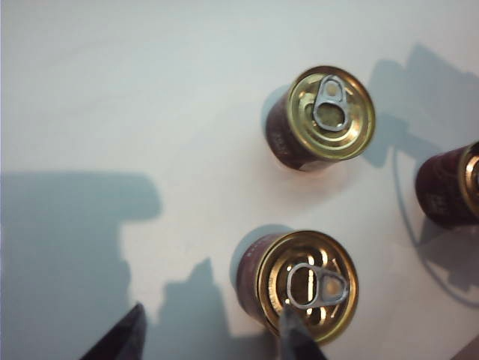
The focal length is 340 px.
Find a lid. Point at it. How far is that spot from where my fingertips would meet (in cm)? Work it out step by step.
Where the fingertips would meet: pixel (212, 317), depth ~ 9.5 cm
Lid: pixel (331, 119), depth ~ 18.7 cm
Ahead = object depth - fingertip depth = 18.7 - 9.5 = 9.2 cm
Right of the fingertips ~ 5.7 cm
Down from the fingertips ~ -7.2 cm
Straight-line distance = sqrt(ahead**2 + right**2 + down**2) = sqrt(9.2**2 + 5.7**2 + (-7.2)**2) = 13.0 cm
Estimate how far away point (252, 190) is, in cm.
20.3
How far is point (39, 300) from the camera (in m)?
0.162
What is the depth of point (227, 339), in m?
0.184
